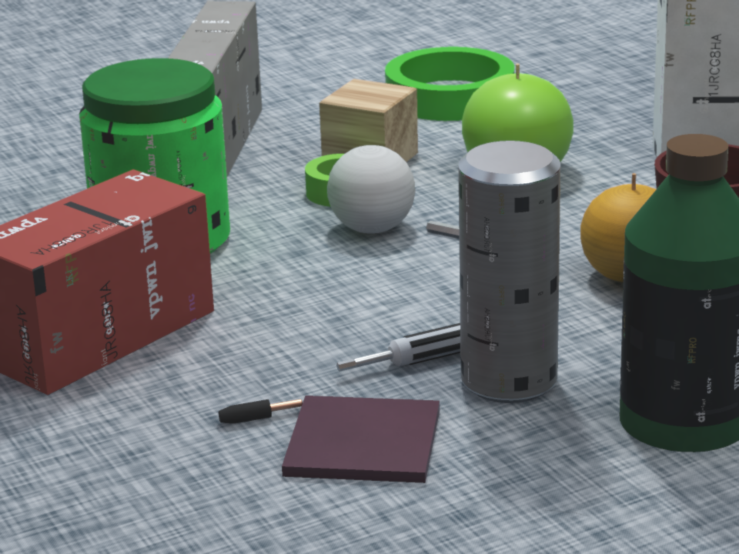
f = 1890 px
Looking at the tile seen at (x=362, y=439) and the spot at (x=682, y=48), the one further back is the spot at (x=682, y=48).
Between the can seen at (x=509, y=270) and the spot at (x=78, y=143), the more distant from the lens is the spot at (x=78, y=143).
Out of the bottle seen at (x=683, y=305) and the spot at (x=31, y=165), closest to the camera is the bottle seen at (x=683, y=305).
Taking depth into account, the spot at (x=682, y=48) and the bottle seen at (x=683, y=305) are 36cm apart.
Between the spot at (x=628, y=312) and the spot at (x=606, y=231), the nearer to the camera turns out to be the spot at (x=628, y=312).
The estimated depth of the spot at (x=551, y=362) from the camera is 102cm.
